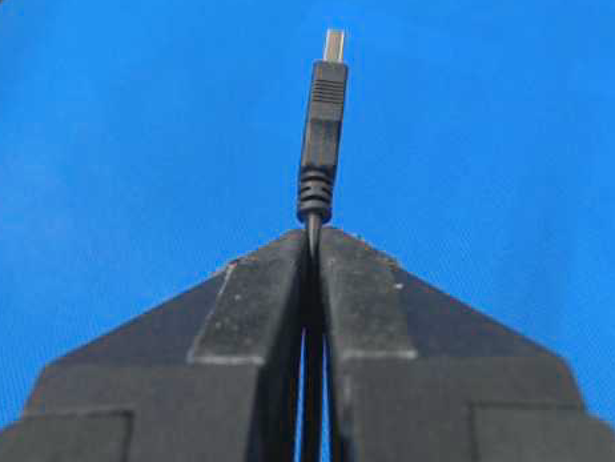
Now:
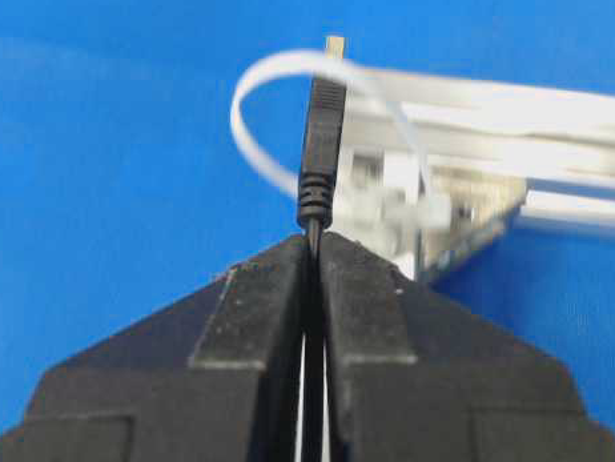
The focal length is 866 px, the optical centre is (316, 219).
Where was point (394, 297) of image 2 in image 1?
on the gripper
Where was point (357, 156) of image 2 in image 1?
out of view
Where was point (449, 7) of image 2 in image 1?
out of view
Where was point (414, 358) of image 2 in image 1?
on the gripper
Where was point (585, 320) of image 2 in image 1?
out of view
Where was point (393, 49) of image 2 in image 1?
out of view
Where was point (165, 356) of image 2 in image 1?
on the gripper
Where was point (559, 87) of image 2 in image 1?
out of view
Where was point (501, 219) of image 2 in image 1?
out of view
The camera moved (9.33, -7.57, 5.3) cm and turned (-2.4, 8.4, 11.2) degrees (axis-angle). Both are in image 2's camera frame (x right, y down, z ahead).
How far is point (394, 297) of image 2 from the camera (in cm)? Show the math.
Match in image 1: it moves with the camera, so can't triangulate
Depth by eye ≈ 10.8 cm
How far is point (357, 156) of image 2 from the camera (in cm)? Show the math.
Match in image 1: out of view, so can't triangulate
Depth by eye ≈ 22.1 cm
